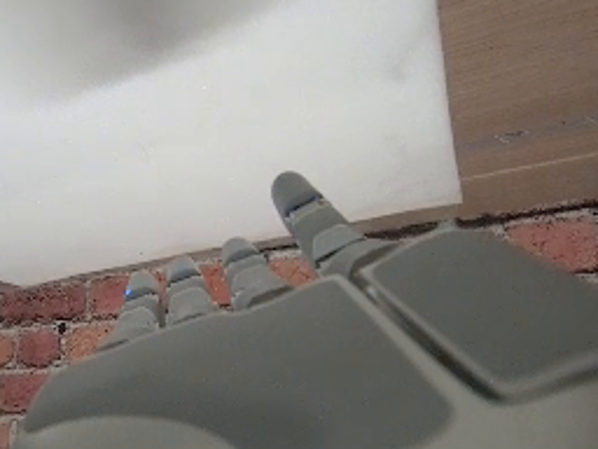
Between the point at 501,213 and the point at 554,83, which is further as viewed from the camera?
the point at 501,213

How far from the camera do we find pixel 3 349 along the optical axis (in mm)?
835

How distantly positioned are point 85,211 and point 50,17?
279 mm

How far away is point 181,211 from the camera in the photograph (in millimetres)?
503

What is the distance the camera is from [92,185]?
1.297 feet

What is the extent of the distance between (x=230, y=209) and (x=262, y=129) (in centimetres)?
17.5

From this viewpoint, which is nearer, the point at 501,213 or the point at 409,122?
the point at 409,122

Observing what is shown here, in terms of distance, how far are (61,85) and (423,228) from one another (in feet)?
1.941

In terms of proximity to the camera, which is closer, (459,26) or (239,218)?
(459,26)

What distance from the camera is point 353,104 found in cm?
34.3

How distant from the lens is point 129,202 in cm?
45.1

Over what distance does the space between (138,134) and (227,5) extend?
12.7 cm

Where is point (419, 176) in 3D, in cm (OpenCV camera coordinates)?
(9.3, -3.9, 50.4)

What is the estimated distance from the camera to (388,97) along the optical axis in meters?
0.341

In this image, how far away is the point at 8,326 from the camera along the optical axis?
0.842 metres

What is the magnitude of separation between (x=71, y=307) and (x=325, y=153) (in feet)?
1.970

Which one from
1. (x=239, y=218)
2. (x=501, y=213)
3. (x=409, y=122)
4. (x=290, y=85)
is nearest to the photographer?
(x=290, y=85)

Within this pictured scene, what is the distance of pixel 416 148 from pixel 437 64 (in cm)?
12.2

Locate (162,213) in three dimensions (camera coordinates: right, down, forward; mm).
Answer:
(-131, -9, 502)

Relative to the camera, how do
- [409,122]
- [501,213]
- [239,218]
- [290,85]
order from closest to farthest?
[290,85], [409,122], [239,218], [501,213]

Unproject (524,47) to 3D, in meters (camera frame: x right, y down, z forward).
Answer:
(0.118, -0.093, 0.351)

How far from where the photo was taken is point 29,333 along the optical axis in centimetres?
83.4

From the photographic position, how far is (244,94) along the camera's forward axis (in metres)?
0.306
